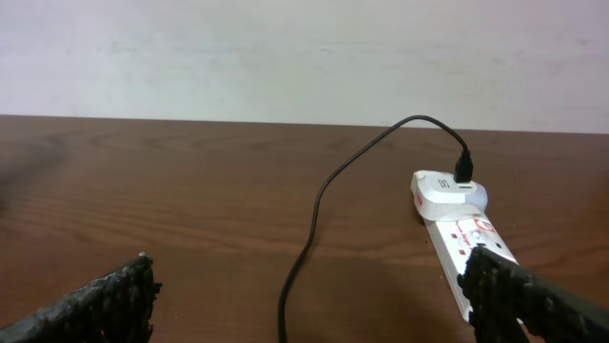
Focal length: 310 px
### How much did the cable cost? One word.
Unknown

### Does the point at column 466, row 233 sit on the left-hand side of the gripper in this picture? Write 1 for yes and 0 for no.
0

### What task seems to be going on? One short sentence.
The robot seems to be plugging in or unplugging a black cable at a white device.

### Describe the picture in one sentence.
Two dark gripper fingers reach over a brown wood-grain table, where a black cable is plugged into a white device with a long, narrow body, in front of a pale wall.

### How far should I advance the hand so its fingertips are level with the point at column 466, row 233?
About 7.3 inches.

